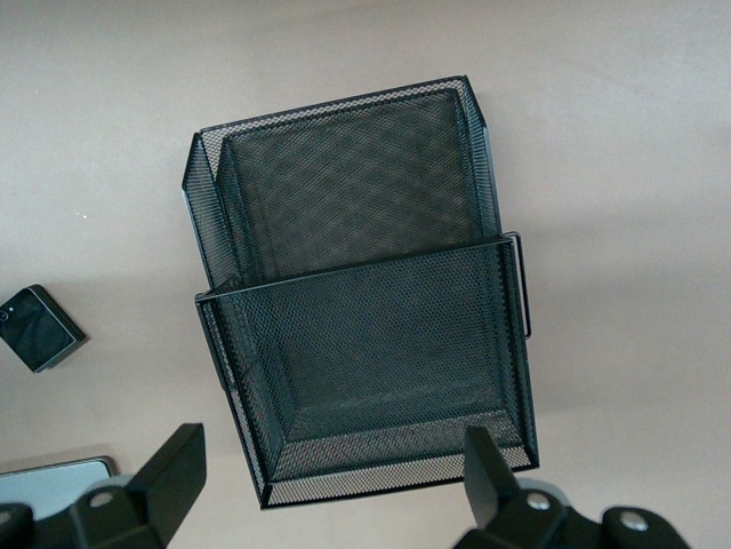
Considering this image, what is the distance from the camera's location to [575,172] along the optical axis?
46.1cm

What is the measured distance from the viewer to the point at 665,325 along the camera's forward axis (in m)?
0.495

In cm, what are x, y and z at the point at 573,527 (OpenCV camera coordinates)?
(4.7, 5.8, 10.1)

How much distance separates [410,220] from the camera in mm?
476

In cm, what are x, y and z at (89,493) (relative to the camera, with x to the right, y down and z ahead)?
(-6.8, 5.3, 10.7)

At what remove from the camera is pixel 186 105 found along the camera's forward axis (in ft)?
1.501

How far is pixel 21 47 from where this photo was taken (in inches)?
17.69

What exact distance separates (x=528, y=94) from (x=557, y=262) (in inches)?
7.05

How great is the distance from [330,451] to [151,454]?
267 millimetres

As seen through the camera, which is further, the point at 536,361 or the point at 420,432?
the point at 536,361

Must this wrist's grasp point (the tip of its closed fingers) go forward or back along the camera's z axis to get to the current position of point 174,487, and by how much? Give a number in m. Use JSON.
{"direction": "back", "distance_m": 0.038}

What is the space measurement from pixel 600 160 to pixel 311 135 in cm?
30.2

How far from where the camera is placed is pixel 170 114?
1.509 feet

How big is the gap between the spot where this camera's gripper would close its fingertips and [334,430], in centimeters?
33.8

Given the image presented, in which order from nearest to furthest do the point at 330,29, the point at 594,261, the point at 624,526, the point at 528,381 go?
the point at 624,526
the point at 528,381
the point at 330,29
the point at 594,261

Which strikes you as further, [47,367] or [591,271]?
[47,367]

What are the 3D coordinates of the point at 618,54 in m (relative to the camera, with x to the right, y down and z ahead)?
(0.249, -0.221, 0.435)

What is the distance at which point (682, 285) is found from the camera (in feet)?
1.587

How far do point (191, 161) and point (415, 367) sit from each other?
315 mm

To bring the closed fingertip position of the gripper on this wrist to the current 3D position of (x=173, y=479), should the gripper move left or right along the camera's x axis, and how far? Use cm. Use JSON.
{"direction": "left", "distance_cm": 4.5}

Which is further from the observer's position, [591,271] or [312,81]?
[591,271]

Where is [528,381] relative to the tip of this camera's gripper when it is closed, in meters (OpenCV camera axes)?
(0.140, 0.025, 0.192)

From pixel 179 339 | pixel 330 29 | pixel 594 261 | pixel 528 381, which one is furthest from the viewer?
pixel 179 339

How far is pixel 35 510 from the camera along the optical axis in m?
0.566

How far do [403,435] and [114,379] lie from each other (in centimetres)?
35.5

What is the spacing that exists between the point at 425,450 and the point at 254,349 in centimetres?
18.9

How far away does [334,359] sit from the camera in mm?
509
